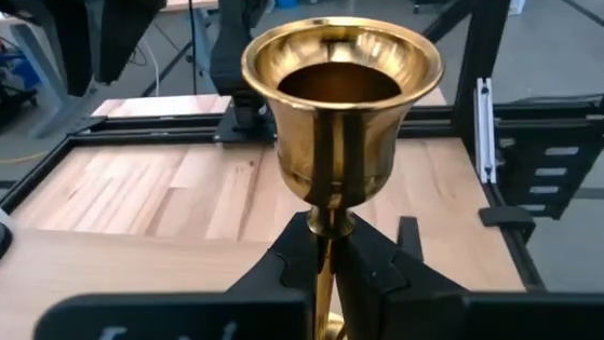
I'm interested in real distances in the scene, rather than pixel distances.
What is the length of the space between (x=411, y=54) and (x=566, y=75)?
294.4 centimetres

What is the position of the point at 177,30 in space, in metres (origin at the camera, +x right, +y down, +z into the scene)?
(-1.224, -1.373, 3.385)

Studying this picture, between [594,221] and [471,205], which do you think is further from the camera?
[594,221]

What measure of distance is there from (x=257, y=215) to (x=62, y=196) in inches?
13.28

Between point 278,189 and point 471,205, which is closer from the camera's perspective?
point 471,205

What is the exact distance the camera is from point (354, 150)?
0.231 ft

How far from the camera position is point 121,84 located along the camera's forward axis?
2.857m

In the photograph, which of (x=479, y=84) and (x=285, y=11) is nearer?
(x=479, y=84)

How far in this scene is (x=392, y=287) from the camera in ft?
0.201

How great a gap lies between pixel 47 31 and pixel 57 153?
19.18 inches

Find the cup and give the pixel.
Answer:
(340, 97)

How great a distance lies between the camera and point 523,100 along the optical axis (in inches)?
24.75

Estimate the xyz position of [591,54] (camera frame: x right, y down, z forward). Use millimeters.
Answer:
(2110, -844, 2559)

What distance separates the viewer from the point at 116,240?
11.36 inches

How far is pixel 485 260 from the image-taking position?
41.1 cm

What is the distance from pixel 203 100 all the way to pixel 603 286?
145.3 centimetres

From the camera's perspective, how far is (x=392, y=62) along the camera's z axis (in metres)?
0.084

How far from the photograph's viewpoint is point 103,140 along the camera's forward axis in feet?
2.186
